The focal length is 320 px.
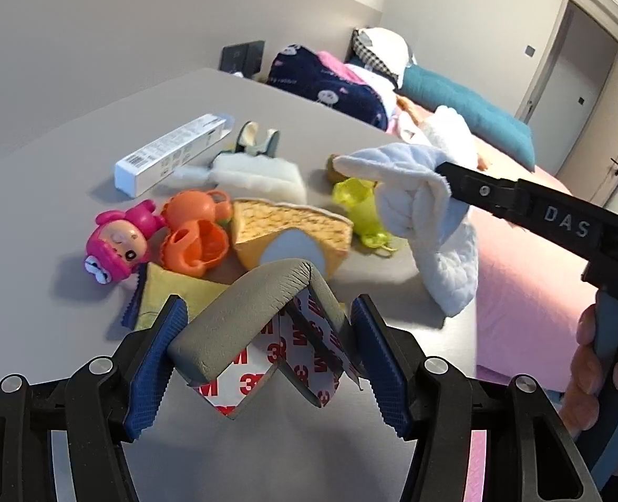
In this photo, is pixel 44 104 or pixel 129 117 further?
pixel 129 117

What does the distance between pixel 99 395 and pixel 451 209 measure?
7.61 inches

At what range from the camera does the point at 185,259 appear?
0.201 metres

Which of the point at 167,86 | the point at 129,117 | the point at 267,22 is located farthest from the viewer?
the point at 267,22

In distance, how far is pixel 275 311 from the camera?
0.096 m

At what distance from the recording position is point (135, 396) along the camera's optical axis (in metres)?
0.065

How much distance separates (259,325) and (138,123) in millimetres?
349

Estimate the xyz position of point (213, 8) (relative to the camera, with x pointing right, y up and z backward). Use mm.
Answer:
(-154, 419, -425)

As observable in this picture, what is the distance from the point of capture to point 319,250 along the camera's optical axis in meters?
0.207

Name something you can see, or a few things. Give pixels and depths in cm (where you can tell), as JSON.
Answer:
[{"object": "white box", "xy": [175, 155], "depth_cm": 27.1}, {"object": "yellow packet", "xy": [162, 285], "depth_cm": 18.0}, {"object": "orange toy", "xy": [196, 236], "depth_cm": 20.8}, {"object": "grey foam corner guard", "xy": [248, 304], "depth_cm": 9.2}, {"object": "grey table", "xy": [7, 210], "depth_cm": 18.6}, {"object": "cheese-like wedge", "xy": [290, 226]}]

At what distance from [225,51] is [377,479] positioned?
0.685 metres

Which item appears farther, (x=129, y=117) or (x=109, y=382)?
(x=129, y=117)

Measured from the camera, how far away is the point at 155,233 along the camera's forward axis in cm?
22.8

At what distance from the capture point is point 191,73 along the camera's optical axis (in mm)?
481

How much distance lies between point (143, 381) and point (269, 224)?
189mm

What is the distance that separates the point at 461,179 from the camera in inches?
6.47

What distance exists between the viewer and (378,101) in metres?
0.691

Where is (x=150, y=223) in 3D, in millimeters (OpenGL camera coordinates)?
(-107, 18, -201)
